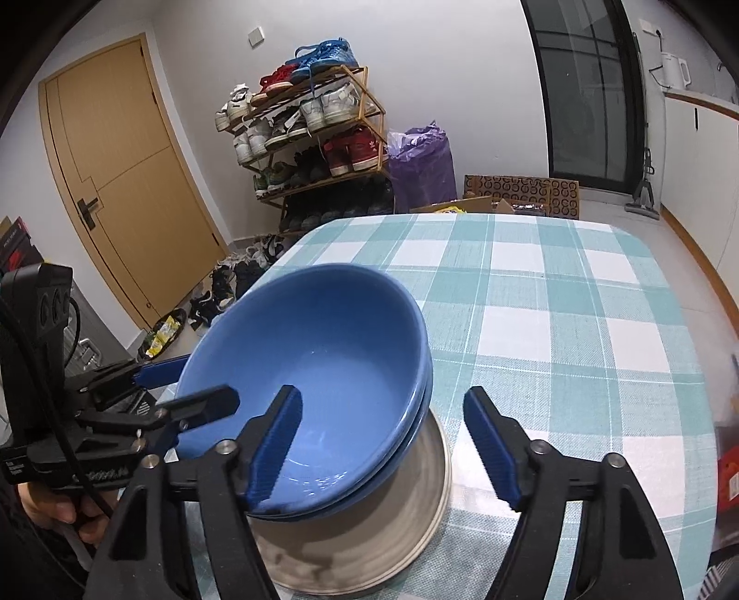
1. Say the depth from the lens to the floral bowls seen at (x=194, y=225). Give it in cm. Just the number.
not found
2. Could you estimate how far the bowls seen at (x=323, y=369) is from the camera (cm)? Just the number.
21.5
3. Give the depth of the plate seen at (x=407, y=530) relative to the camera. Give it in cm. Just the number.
15.1
